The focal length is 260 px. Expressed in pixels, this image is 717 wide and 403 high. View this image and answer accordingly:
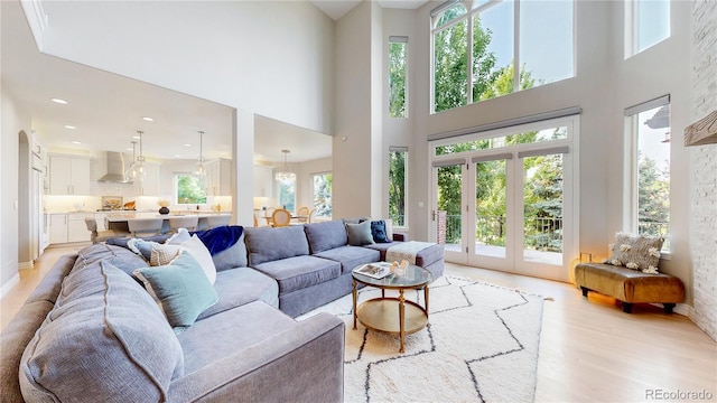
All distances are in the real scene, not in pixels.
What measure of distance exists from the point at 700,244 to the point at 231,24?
612 centimetres

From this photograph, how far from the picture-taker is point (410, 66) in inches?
213

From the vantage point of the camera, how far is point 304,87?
510 cm

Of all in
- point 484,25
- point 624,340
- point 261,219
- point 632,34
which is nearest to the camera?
point 624,340

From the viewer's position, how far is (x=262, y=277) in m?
2.36

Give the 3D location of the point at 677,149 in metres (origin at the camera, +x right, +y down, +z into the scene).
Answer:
(3.32, -0.54, 2.75)

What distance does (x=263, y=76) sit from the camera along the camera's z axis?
14.4 ft

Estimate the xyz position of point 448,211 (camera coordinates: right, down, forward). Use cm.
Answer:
(169, 18, 495)

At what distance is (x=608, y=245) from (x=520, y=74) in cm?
281

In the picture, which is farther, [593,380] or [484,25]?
[484,25]

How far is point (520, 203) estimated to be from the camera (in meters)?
4.12

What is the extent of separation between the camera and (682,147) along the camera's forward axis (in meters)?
2.68

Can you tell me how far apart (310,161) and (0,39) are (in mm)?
7069

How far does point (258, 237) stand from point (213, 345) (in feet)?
5.31

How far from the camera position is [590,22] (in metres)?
3.58

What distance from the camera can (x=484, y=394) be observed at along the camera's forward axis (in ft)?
5.25

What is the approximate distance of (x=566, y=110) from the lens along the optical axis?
372cm

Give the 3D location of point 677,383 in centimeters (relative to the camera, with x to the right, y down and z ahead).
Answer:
(209, 119, 173)

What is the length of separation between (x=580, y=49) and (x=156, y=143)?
8.50 metres

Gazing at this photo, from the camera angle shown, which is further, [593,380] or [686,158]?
[686,158]

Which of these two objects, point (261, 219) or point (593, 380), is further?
point (261, 219)

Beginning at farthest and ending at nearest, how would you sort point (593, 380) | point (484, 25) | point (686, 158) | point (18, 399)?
point (484, 25), point (686, 158), point (593, 380), point (18, 399)

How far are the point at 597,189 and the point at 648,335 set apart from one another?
6.37 feet
